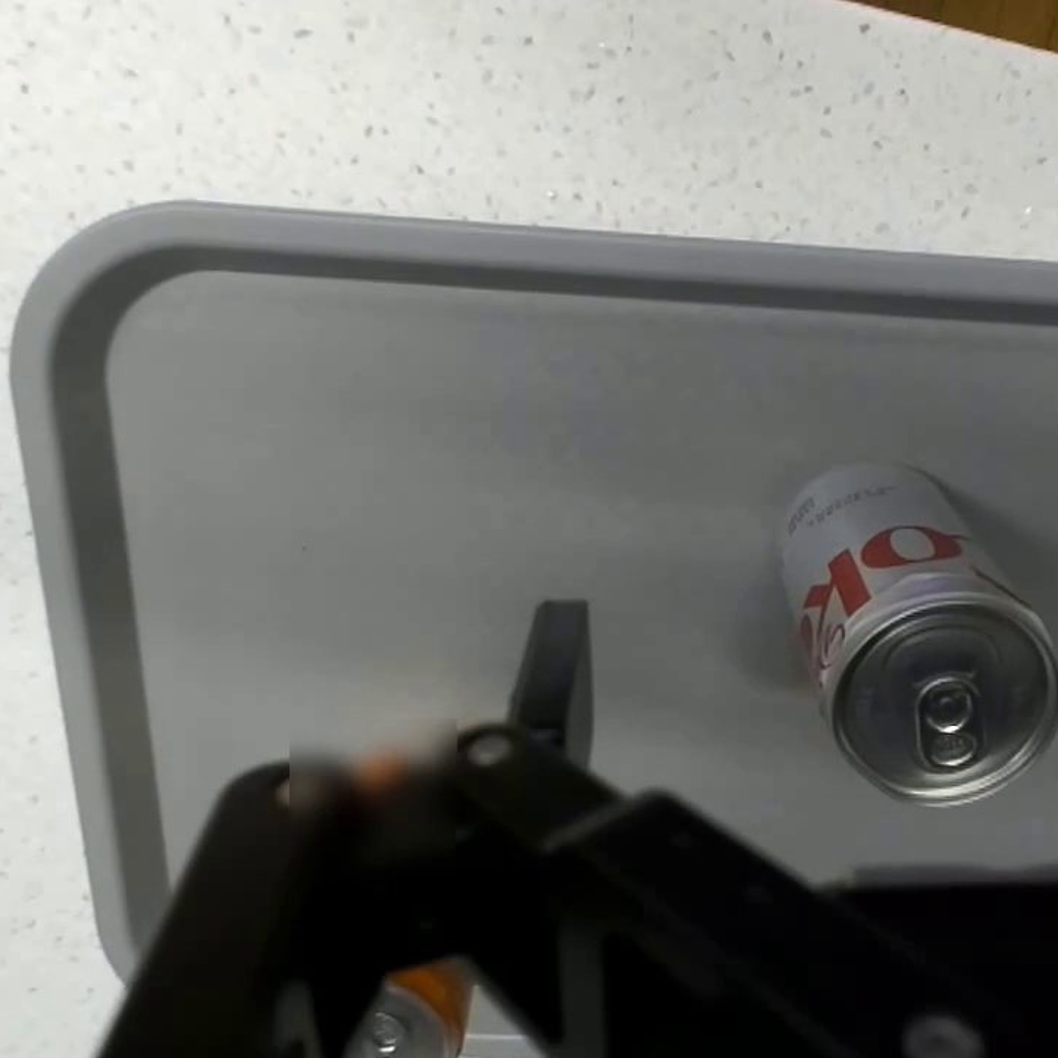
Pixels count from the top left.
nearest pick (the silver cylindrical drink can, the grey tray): The silver cylindrical drink can
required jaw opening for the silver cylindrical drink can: 5.1 cm
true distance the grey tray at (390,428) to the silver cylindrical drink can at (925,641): 17.7 cm
